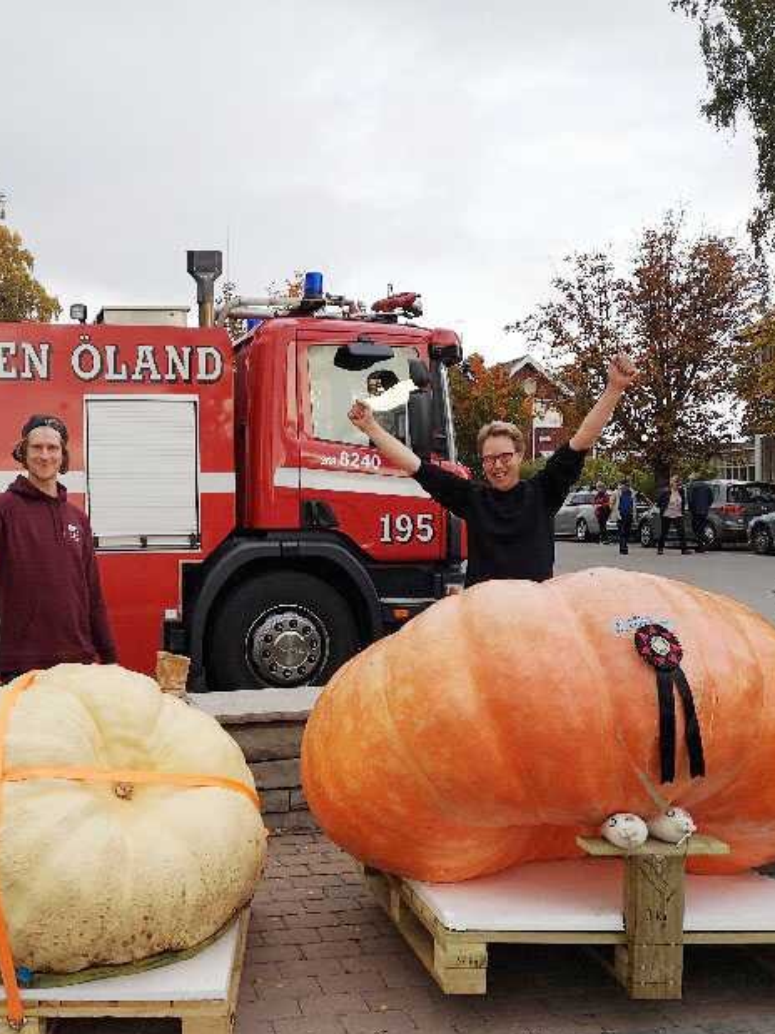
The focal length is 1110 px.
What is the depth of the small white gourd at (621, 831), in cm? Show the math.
Edge pixels: (600, 831), (648, 832)
Actual span ≈ 13.4 cm
Apparent span = √((648 − 600)² + (832 − 831)²) = 48 px
Depth = focal length × actual span ÷ apparent span = 1110 × 13.4 ÷ 48 = 309.9 cm
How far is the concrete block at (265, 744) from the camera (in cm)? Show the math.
Edge pixels: (226, 728), (303, 722)
Actual span ≈ 35.7 cm
Apparent span = √((303 − 226)² + (728 − 722)²) = 77 px
Depth = focal length × actual span ÷ apparent span = 1110 × 35.7 ÷ 77 = 514.6 cm
